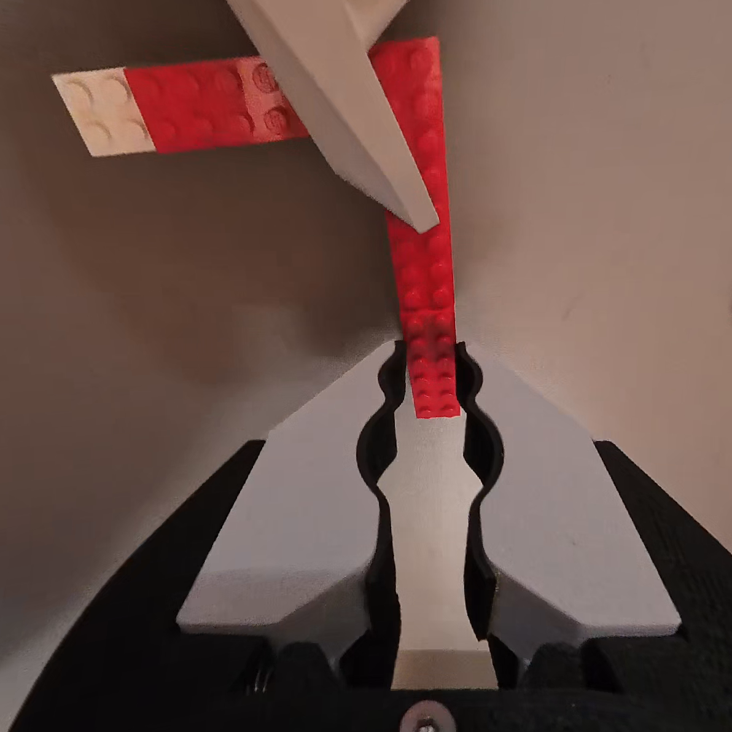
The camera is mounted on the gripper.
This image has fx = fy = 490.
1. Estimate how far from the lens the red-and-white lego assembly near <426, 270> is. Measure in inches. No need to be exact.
5
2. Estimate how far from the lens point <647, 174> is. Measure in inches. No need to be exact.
6
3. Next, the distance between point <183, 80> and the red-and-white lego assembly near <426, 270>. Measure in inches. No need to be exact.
3
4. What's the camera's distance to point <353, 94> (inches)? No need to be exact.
4
